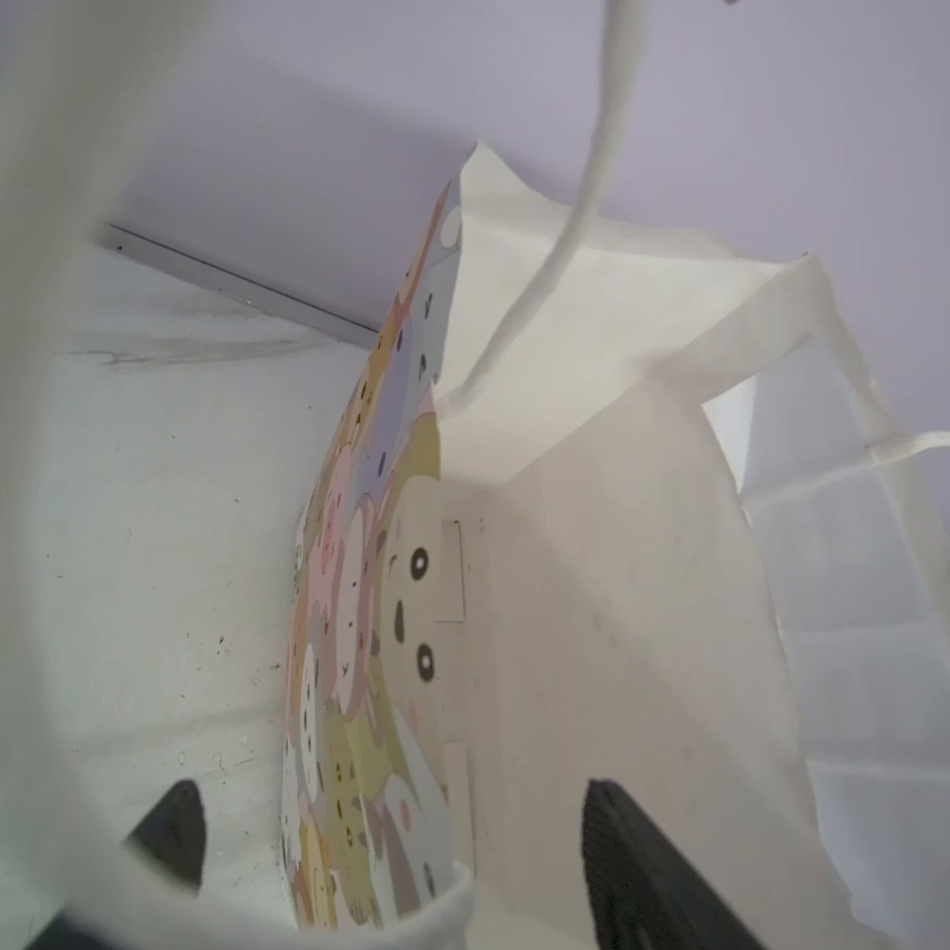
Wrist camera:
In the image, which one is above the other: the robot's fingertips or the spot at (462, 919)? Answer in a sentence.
The robot's fingertips appear above the spot at (462, 919) in the image.
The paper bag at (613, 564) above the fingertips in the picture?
Yes.
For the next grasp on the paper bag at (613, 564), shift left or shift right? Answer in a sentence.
To line up with the paper bag at (613, 564), the gripper must shift right.
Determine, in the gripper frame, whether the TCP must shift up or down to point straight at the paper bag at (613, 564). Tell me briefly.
It's down in the gripper's frame.
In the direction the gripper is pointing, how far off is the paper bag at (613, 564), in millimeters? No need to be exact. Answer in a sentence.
The gripper's remaining advance to be level with the paper bag at (613, 564) is 148 millimeters.
